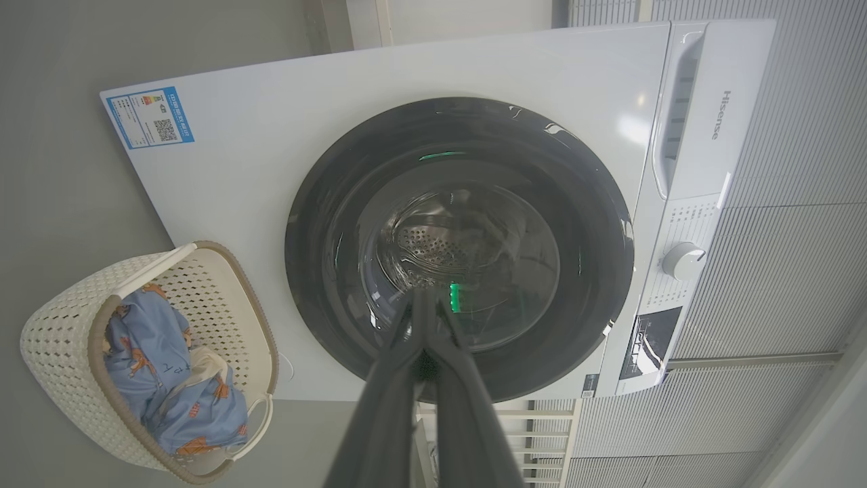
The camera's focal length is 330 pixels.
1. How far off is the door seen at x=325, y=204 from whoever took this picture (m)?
Maybe 0.434 m.
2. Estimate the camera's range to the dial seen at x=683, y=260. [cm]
I'd estimate 46.8 cm.
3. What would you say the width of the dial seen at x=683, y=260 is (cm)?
The dial seen at x=683, y=260: about 5.1 cm.
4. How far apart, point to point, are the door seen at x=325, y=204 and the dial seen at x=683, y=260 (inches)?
Around 19.8 in, point to point.
